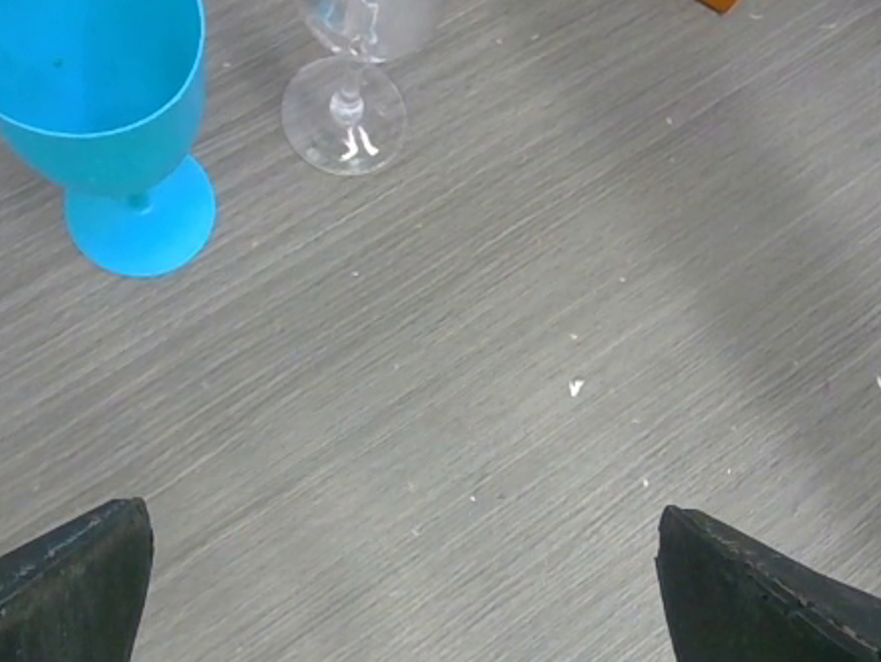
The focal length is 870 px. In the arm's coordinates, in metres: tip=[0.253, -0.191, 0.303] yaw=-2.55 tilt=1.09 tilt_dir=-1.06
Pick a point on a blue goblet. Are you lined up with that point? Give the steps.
Blue goblet: pixel (69, 3)
Spot straight below the gripper: (312, 573)
Error right in the image ≈ -0.105 m
Error up in the image ≈ 0.206 m
Image right, in the arm's axes = (cos(yaw), sin(yaw)) = (cos(-2.55), sin(-2.55)) = (-0.830, -0.558)
Image up, in the arm's axes = (-sin(yaw), cos(yaw)) = (0.558, -0.830)
Move = error right × image right + error up × image up = -0.105 × (-0.830, -0.558) + 0.206 × (0.558, -0.830) = (0.202, -0.112) m
Target = tip + move = (0.253, -0.191) + (0.202, -0.112) = (0.455, -0.303) m
Distance to move = √(0.202² + (-0.112)²) = 0.231 m
Lined up (within 0.02 m)? 0.231 ≥ 0.02, so no
